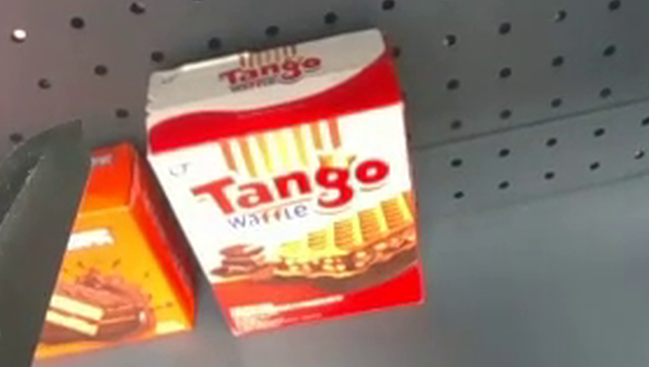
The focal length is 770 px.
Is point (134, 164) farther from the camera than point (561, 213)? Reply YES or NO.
NO.

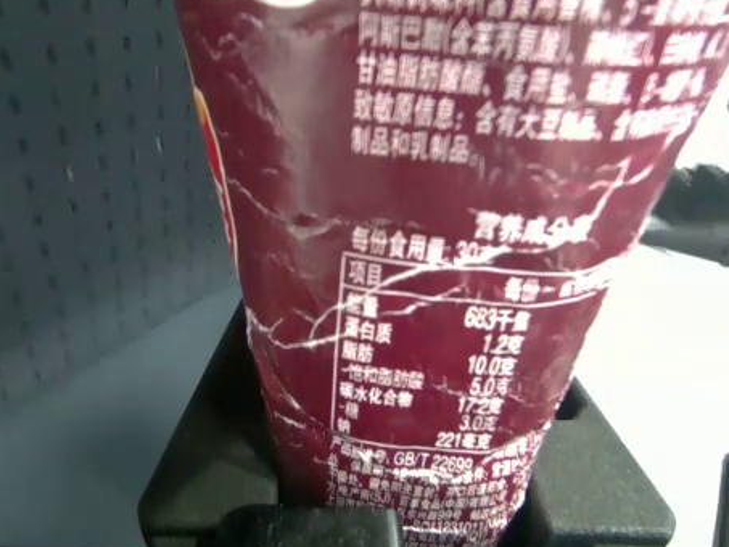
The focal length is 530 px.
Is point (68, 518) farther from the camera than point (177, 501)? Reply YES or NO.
YES.

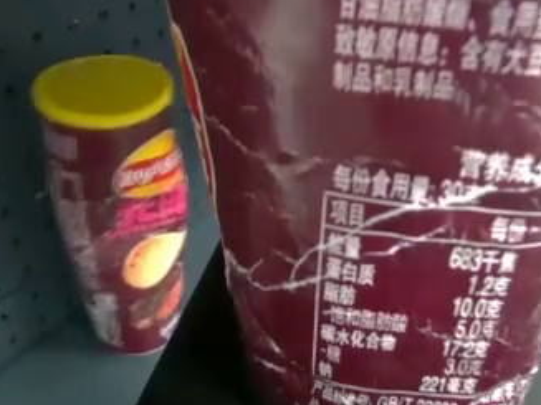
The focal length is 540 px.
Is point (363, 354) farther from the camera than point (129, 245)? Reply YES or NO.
NO.

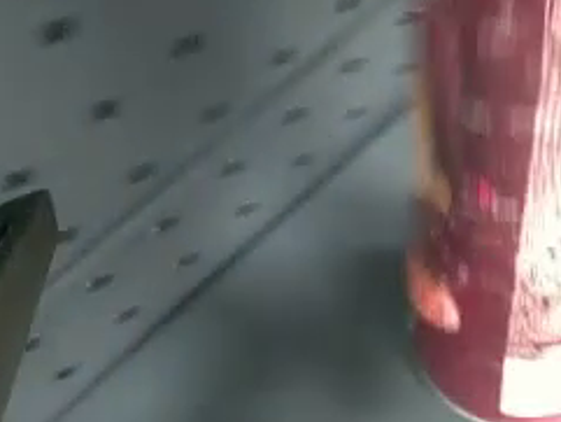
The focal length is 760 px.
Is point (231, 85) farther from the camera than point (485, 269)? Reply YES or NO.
YES.

